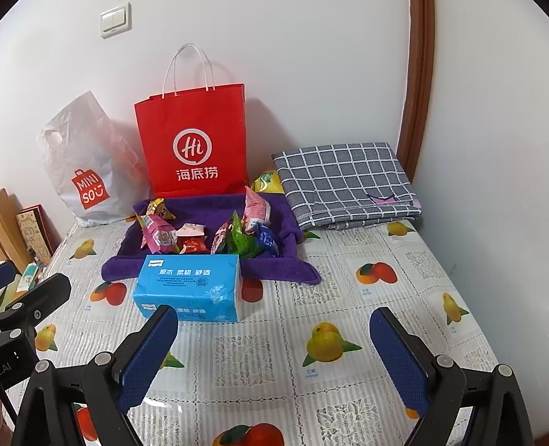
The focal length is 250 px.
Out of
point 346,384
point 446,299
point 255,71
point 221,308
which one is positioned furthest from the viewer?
point 255,71

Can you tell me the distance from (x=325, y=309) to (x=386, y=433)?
21.0 cm

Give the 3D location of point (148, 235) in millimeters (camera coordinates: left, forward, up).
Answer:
(220, 389, -19)

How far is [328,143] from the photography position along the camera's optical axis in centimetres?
62.8

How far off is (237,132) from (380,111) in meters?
0.397

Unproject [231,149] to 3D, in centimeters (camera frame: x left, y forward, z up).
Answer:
(8.9, 49.6, 15.6)

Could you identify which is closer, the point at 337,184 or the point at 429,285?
the point at 429,285

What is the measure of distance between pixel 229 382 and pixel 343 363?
15.1cm

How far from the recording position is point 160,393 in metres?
0.233

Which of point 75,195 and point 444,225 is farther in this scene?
point 444,225

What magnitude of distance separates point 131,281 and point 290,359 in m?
0.309

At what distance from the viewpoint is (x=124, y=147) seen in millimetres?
476

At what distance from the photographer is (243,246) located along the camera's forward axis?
41.4 centimetres

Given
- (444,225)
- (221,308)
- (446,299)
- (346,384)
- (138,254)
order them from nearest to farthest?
(346,384)
(221,308)
(446,299)
(138,254)
(444,225)

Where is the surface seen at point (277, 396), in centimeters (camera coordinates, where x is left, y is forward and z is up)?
(-0.4, 24.3, -20.9)

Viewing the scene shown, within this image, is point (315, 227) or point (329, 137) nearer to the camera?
point (315, 227)

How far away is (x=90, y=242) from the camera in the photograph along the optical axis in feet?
1.517

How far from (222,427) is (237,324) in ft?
0.499

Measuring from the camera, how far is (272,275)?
1.290 ft

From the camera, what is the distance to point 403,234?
49.7cm

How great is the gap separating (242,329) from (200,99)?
16.49 inches

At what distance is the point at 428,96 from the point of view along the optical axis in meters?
0.508

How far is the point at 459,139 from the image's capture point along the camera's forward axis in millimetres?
453
